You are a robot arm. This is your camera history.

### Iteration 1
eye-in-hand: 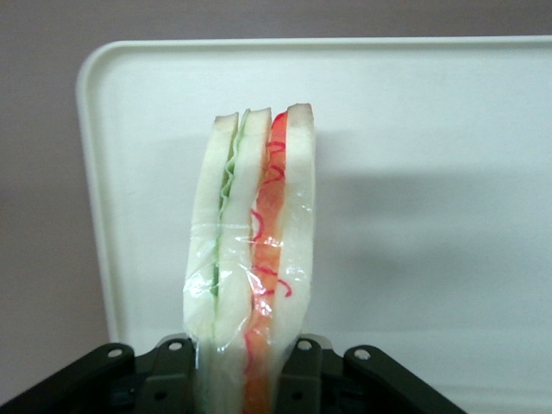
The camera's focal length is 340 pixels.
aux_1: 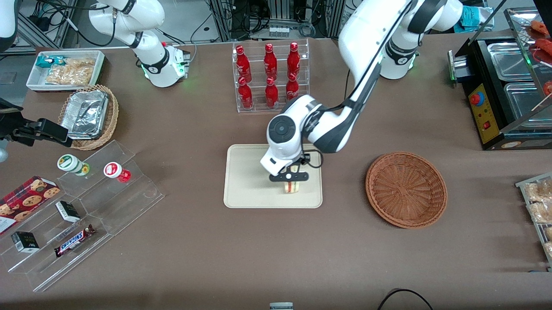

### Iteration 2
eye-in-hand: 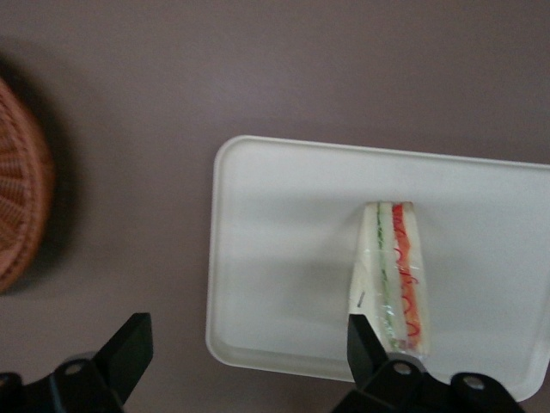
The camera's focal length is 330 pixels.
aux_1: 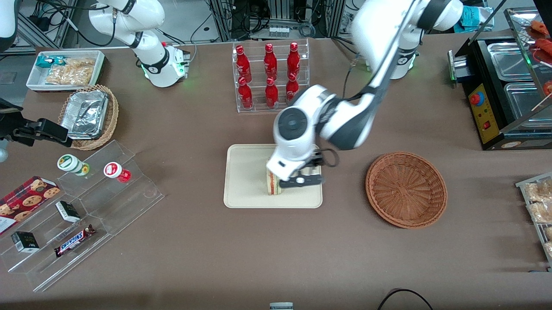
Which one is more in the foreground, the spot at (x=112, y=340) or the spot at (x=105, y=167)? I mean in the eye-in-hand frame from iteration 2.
The spot at (x=112, y=340)

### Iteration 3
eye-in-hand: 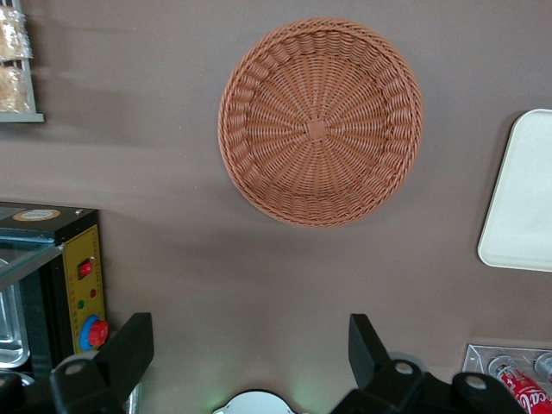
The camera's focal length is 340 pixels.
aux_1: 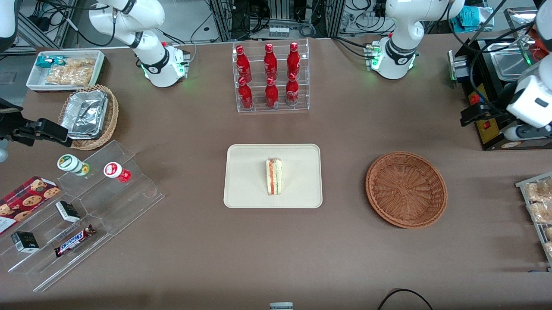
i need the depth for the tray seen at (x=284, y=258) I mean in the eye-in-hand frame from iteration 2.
36.6cm
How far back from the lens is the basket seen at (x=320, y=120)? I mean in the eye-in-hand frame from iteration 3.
51.9cm
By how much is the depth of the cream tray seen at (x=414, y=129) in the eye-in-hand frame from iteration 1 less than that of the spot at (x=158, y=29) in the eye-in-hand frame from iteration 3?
28.2cm
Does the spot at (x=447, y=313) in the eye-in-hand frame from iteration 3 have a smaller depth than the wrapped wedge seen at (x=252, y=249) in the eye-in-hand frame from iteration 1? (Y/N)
N
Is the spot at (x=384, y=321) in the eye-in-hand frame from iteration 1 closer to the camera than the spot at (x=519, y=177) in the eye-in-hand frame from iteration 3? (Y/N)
Y
